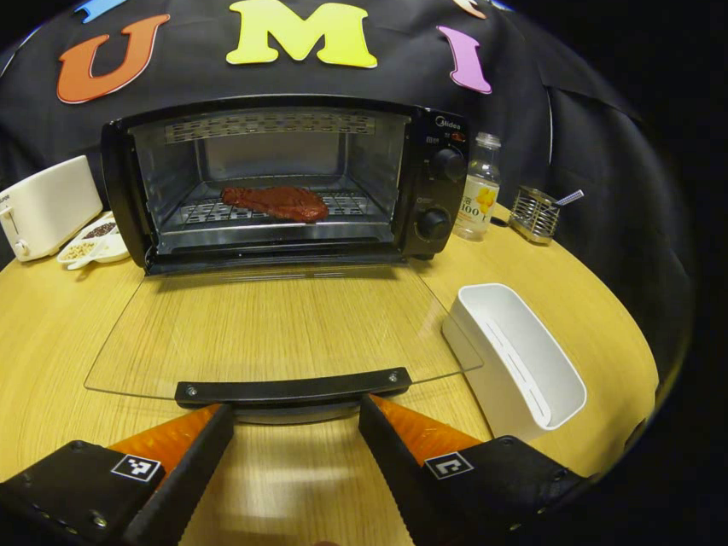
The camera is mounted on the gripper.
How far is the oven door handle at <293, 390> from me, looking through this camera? roughly 140 millimeters
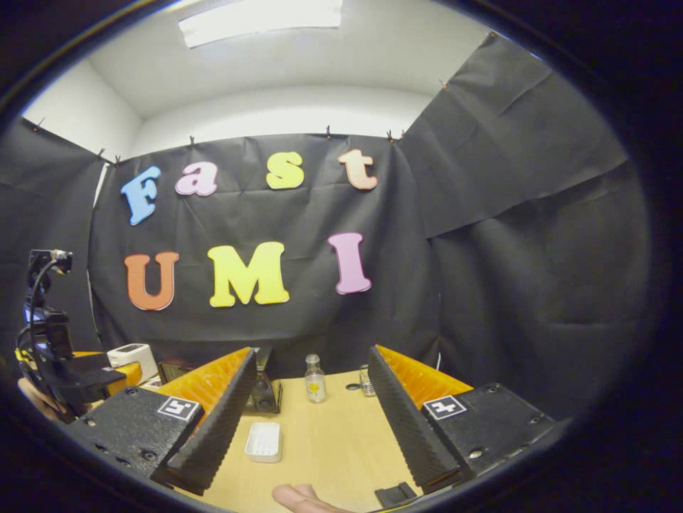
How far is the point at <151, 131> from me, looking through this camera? roughly 1279 millimeters
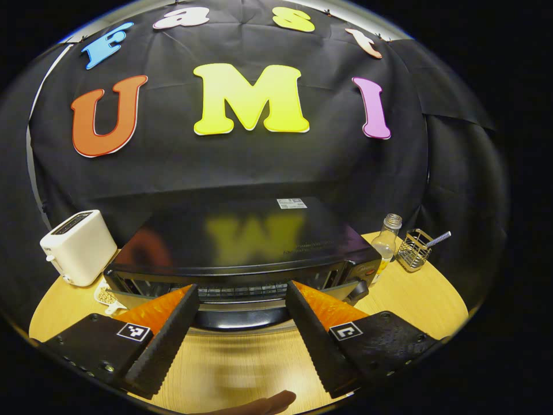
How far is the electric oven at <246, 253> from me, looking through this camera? roughly 189 millimeters
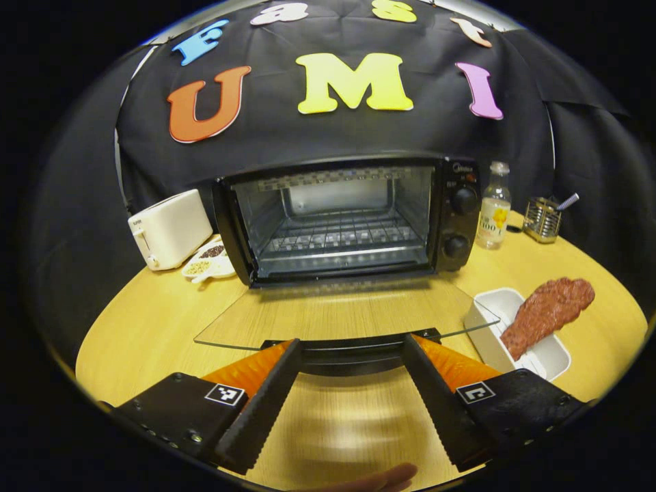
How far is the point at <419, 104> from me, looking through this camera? roughly 488 millimeters
